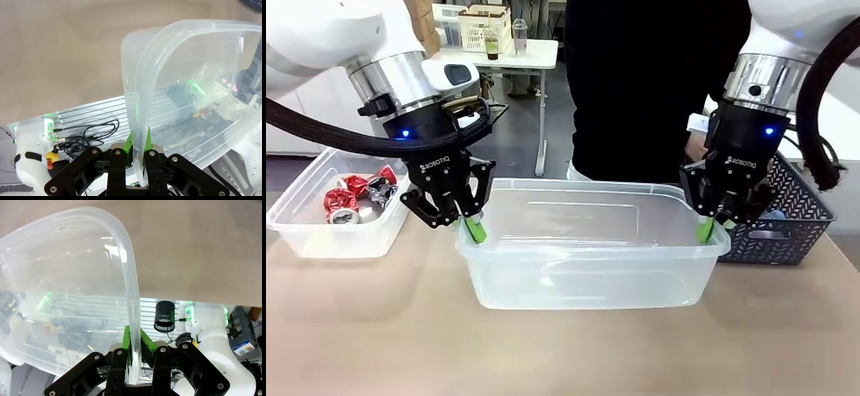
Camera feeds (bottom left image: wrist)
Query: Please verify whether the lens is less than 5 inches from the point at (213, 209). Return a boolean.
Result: false
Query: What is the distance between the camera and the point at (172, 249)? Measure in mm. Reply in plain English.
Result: The z-distance from the camera to the point at (172, 249) is 289 millimeters.
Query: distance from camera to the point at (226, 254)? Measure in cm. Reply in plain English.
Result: Looking through the camera, the point at (226, 254) is about 26.4 centimeters away.
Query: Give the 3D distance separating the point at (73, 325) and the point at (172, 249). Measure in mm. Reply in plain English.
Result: The estimated distance from the point at (172, 249) to the point at (73, 325) is 243 millimeters.
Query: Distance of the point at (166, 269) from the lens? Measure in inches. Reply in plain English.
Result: Measured from the camera, the point at (166, 269) is 12.7 inches away.
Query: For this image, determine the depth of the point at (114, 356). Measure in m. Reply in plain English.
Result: Measured from the camera, the point at (114, 356) is 0.104 meters away.
